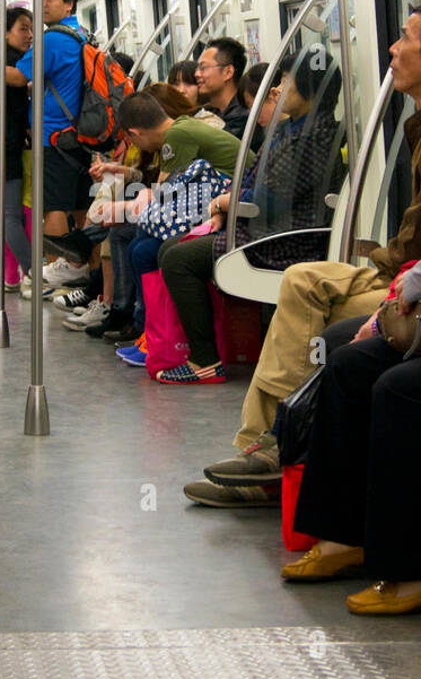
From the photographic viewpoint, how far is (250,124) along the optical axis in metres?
6.68

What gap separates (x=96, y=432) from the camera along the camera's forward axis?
6.00m

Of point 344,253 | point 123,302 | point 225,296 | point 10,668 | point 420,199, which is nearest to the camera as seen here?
point 10,668

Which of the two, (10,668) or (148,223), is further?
(148,223)

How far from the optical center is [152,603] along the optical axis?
3.93 metres

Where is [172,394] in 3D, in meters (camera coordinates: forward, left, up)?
(6.76, 0.17, -0.25)

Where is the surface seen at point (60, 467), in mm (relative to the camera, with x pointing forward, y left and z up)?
(5422, 540, -458)

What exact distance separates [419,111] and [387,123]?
293 centimetres

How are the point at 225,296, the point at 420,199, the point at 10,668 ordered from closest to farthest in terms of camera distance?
the point at 10,668, the point at 420,199, the point at 225,296

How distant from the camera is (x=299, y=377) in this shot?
4.66 meters

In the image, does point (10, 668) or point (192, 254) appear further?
point (192, 254)

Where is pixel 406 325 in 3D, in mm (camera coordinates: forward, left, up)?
(3875, -502, 36)

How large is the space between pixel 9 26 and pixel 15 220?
1.24 metres

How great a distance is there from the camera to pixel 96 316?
8.78m

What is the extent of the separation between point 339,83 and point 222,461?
2293 millimetres

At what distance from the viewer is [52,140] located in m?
8.59

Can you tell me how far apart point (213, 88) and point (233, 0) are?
2.79 m

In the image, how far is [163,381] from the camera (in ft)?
23.2

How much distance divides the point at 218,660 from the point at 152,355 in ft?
12.2

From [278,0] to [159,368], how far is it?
3478 millimetres

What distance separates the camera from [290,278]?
4690 mm

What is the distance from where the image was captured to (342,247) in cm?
587

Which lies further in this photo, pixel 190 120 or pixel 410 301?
pixel 190 120
